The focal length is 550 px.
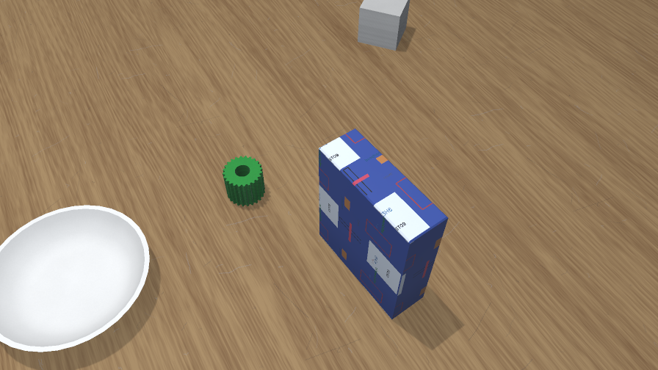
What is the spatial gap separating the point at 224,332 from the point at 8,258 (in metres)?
0.15

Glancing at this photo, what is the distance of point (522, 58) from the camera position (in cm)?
49.8

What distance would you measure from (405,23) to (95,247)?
1.077ft

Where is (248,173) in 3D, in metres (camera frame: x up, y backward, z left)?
(0.008, -0.395, 0.057)

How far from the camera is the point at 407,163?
1.383 ft

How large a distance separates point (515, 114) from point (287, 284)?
0.781ft

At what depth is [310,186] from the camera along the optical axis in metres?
0.41

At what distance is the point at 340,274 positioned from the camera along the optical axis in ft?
1.19

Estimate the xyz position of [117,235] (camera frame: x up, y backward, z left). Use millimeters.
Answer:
(-34, -368, 141)

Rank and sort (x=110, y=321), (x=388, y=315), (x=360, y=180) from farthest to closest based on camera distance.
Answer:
1. (x=388, y=315)
2. (x=110, y=321)
3. (x=360, y=180)

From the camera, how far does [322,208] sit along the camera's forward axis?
35.1 cm

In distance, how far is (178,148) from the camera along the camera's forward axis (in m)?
0.43

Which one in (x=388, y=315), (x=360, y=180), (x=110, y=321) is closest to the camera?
(x=360, y=180)

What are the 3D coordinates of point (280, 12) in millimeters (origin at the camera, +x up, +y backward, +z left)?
(168, -537, 47)

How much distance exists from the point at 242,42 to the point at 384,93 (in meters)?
0.14

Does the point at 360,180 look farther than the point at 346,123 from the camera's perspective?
No

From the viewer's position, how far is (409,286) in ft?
1.05

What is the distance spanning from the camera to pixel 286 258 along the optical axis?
37.0 cm

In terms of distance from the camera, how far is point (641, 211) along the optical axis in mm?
396

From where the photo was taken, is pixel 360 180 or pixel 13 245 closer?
pixel 360 180

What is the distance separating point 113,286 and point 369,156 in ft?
0.61

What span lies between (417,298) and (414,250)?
0.07 m
